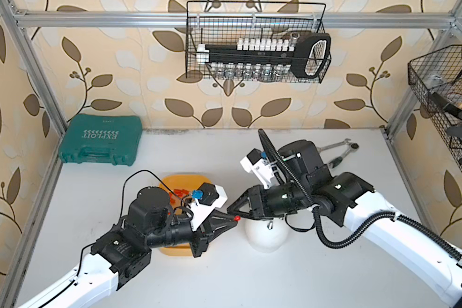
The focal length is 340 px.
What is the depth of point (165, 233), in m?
0.625
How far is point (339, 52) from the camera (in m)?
1.025
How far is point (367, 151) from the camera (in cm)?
117.0
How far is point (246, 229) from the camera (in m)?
0.916
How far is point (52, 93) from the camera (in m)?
1.146
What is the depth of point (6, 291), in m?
0.914
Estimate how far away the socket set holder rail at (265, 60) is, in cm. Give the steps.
Opposite edges: (263, 38), (267, 81)
Actual size ≈ 11.4 cm
Size in pixels = √((267 - 263)² + (81 - 38)²) = 43 px
Distance = focal length × actual size / size in pixels = 340 × 11.4 / 43 = 90.1 cm
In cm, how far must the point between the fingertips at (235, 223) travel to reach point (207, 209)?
11.4
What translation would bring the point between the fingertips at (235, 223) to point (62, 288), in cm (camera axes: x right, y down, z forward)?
-26.5, 5.6, -21.5
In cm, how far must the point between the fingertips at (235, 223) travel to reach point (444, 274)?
36.2
